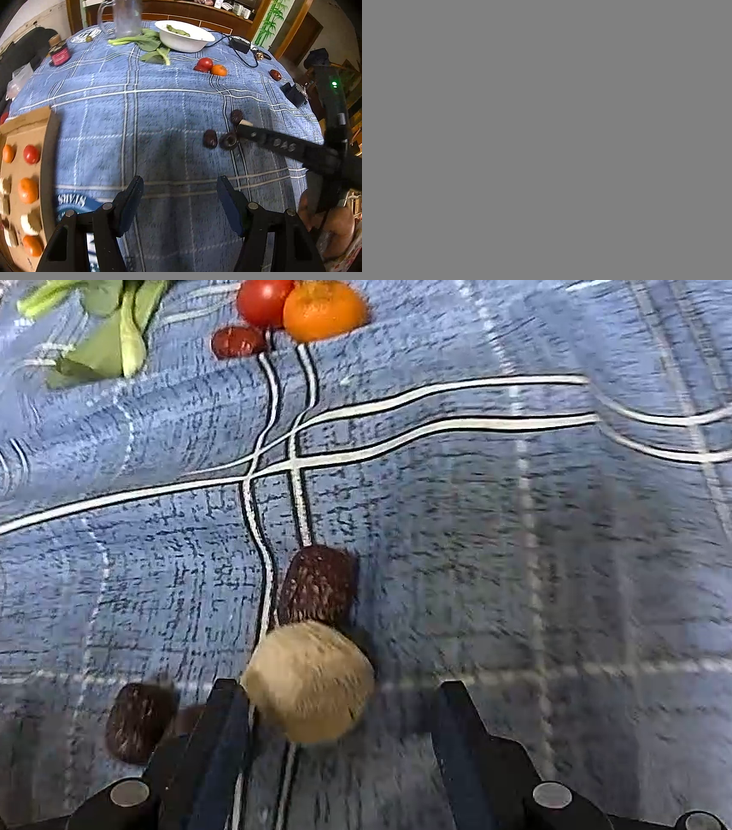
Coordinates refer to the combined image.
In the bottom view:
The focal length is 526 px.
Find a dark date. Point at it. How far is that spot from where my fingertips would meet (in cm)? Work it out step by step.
Where the fingertips would meet: pixel (340, 700), depth ≈ 12.9 cm
Dark date: pixel (318, 584), depth ≈ 14.5 cm
Forward = object depth − fingertip depth = 14.5 − 12.9 = 1.6 cm
Right of the fingertips ≈ -0.6 cm
Down from the fingertips ≈ -2.8 cm
Straight-line distance = √(forward² + right² + down²) = √(1.6² + (-0.6)² + (-2.8)²) = 3.3 cm
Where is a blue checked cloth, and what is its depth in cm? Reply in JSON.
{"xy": [600, 566], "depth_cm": 12.6}
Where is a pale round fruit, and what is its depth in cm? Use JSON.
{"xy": [310, 683], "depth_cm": 12.3}
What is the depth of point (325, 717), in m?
0.125
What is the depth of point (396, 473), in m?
0.151
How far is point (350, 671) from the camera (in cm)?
12.6
